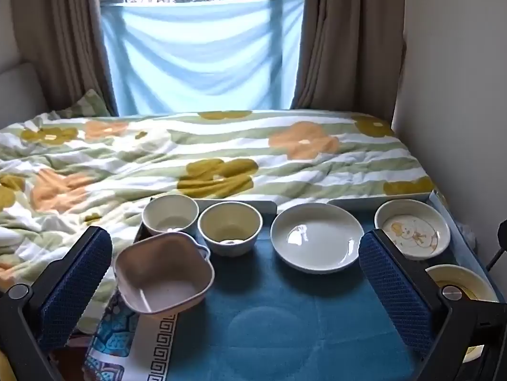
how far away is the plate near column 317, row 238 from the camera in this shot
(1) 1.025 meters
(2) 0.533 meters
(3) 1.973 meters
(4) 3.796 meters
2
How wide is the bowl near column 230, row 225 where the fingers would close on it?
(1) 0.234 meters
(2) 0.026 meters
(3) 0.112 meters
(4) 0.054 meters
3
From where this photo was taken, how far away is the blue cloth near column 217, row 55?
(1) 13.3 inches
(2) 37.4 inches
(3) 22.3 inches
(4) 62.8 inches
4
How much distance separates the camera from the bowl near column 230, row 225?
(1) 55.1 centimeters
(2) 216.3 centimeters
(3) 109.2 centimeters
1
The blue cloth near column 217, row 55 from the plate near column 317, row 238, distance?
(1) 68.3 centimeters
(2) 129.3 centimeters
2
